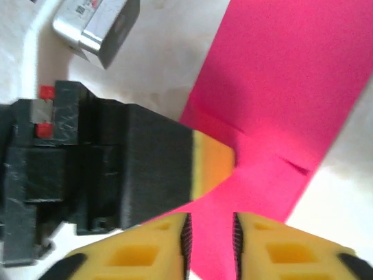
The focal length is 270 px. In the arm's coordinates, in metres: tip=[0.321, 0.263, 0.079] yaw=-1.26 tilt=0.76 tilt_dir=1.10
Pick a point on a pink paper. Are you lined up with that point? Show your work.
Pink paper: at (299, 58)
Going straight down, the gripper lands at: (281, 191)
Gap right in the image ≈ 0.013 m
Gap up in the image ≈ 0.073 m
Image right, in the arm's axes = (cos(yaw), sin(yaw)) = (cos(-1.26), sin(-1.26)) = (0.306, -0.952)
Image up, in the arm's axes = (-sin(yaw), cos(yaw)) = (0.952, 0.306)
Move = gap right * image right + gap up * image up = 0.013 * (0.306, -0.952) + 0.073 * (0.952, 0.306) = (0.073, 0.010) m
Target = tip + move = (0.321, 0.263) + (0.073, 0.010) = (0.394, 0.273) m
Distance to move = sqrt(0.073^2 + 0.010^2) = 0.074 m
Lined up (within 0.02 m)? 0.074 >= 0.02, so no
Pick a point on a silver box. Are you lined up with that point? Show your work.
Silver box: at (98, 10)
Going straight down, the gripper lands at: (281, 191)
Gap right in the image ≈ -0.062 m
Gap up in the image ≈ 0.091 m
Image right, in the arm's axes = (cos(yaw), sin(yaw)) = (cos(-1.26), sin(-1.26)) = (0.306, -0.952)
Image up, in the arm's axes = (-sin(yaw), cos(yaw)) = (0.952, 0.306)
Move = gap right * image right + gap up * image up = -0.062 * (0.306, -0.952) + 0.091 * (0.952, 0.306) = (0.068, 0.087) m
Target = tip + move = (0.321, 0.263) + (0.068, 0.087) = (0.389, 0.350) m
Distance to move = sqrt(0.068^2 + 0.087^2) = 0.110 m
Lined up (within 0.02 m)? 0.110 >= 0.02, so no
